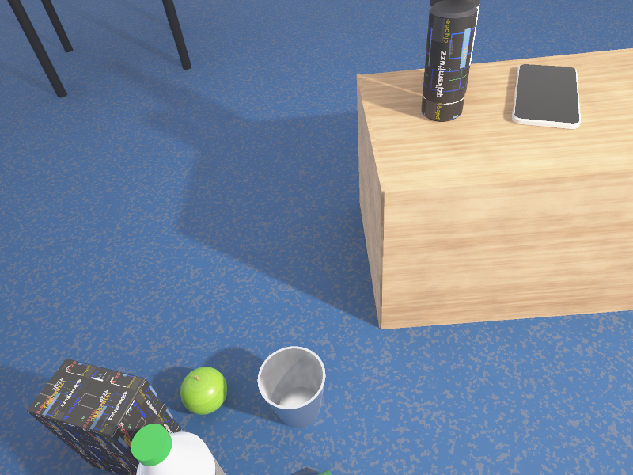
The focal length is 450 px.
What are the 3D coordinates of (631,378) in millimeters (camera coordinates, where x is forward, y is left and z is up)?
(593, -413, -185)

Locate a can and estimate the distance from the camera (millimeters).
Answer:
(448, 58), 527 millimeters

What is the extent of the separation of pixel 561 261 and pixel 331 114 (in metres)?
0.714

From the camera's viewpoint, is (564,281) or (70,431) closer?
(70,431)

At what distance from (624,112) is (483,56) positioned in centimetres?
82.8

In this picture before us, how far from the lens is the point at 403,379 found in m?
0.619

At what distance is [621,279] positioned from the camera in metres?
0.614

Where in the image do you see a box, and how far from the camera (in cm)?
(100, 413), 45.2 cm

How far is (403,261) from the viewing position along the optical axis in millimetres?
576

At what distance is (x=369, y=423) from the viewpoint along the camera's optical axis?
0.581m

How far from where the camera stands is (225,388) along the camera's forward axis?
1.959ft

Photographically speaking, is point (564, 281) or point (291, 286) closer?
point (564, 281)

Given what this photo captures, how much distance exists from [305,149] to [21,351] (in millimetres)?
669

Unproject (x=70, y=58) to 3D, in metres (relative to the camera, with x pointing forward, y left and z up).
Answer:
(1.573, 0.857, 0.621)

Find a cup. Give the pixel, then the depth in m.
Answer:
(293,385), 0.617 m

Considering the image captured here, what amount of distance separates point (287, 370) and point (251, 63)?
109.8 centimetres

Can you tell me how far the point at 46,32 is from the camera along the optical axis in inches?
70.94

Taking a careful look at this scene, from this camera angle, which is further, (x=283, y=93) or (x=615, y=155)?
(x=283, y=93)

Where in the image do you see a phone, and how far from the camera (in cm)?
(547, 96), 59.5 cm

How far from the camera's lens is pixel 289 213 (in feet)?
2.912

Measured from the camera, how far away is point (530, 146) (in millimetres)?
534
